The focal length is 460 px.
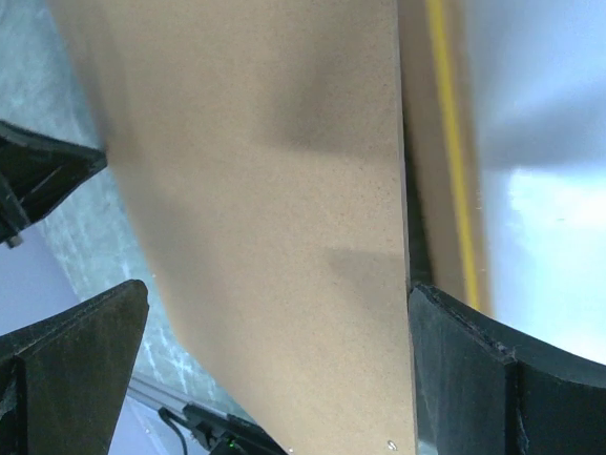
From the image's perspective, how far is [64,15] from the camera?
0.305 metres

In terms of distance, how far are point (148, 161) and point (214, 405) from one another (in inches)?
11.97

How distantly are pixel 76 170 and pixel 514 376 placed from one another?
1.131ft

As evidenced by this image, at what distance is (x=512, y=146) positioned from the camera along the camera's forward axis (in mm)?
177

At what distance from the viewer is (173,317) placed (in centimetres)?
42.8

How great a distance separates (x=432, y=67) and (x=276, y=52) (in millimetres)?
61

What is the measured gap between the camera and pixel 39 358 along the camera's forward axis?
85mm

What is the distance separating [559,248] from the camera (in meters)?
0.185

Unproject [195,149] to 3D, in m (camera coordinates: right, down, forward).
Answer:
(-0.060, -0.043, 0.254)

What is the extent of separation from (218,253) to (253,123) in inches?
4.25

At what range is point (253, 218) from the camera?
0.242 m

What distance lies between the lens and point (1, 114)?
0.459 metres

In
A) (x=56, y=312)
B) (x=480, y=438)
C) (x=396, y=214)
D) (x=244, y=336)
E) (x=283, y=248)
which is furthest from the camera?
(x=56, y=312)

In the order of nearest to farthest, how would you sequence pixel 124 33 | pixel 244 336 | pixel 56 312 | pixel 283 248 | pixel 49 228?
pixel 283 248 → pixel 124 33 → pixel 244 336 → pixel 49 228 → pixel 56 312

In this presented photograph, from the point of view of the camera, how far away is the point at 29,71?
0.378m

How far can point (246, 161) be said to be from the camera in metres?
0.225

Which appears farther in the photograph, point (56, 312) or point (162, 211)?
point (56, 312)

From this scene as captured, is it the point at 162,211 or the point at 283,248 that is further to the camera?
the point at 162,211

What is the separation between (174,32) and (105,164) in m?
0.179

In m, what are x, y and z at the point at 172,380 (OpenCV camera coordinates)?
(-0.155, 0.182, 0.534)

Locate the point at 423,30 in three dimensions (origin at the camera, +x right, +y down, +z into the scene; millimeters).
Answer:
(46, -75, 175)

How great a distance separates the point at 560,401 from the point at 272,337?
23.1cm

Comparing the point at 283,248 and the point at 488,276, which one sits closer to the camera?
the point at 488,276
